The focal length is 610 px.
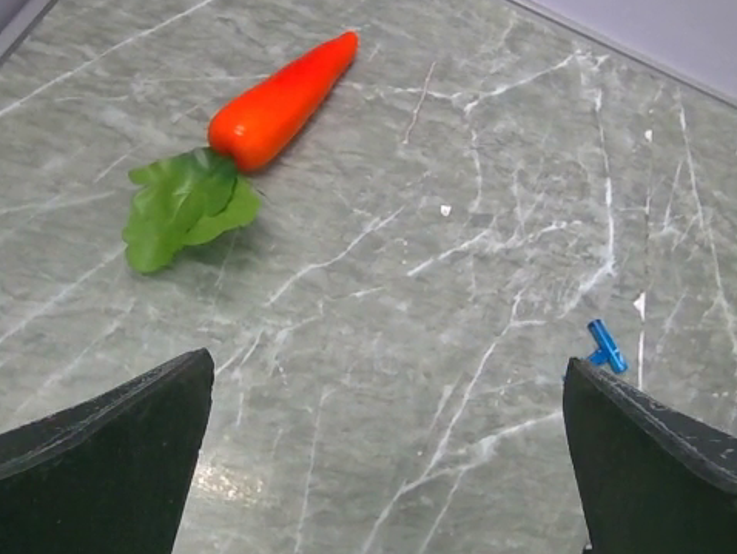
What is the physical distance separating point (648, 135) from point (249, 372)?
17.50 inches

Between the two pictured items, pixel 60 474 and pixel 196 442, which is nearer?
pixel 60 474

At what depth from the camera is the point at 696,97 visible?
2.034 feet

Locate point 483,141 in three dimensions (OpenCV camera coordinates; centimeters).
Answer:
(9.8, -11.5, 51.3)

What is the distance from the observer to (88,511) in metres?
0.095

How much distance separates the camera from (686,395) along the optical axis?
44.4 centimetres

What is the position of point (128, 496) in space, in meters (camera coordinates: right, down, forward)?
(-0.042, 0.039, 0.107)

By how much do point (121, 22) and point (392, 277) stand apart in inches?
11.20

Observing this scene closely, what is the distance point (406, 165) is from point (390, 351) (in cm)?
15.8

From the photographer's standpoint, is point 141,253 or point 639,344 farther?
point 639,344

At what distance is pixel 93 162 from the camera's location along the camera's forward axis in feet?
1.360

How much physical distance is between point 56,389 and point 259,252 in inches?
5.73

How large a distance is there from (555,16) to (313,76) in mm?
306

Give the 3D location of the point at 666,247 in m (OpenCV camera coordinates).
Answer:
(0.261, -0.026, 0.510)

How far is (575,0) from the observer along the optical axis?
0.617m

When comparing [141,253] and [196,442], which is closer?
[196,442]

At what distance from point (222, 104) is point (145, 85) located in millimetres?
55

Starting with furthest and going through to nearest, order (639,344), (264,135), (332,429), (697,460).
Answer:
(639,344) > (264,135) > (332,429) > (697,460)

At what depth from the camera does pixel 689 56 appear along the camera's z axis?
0.628 meters

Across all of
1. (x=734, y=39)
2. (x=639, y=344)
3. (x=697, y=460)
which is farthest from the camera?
(x=734, y=39)

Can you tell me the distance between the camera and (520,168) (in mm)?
509

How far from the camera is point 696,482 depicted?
0.251ft

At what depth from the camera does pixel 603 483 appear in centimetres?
11.3
